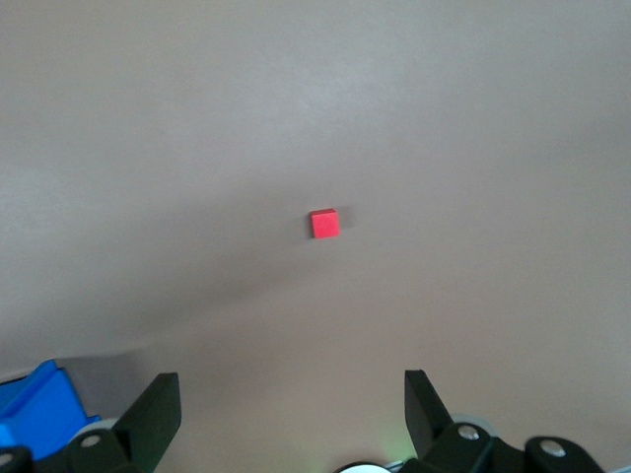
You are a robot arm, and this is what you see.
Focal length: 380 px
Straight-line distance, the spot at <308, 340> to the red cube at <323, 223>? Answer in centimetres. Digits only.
20.6
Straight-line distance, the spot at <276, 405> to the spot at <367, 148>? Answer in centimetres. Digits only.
45.5
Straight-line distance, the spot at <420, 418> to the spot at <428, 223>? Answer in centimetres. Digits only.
50.0
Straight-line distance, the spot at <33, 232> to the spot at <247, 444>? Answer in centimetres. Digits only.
48.9
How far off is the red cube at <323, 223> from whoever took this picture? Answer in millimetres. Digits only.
557
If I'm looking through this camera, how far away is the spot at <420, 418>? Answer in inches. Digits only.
4.9
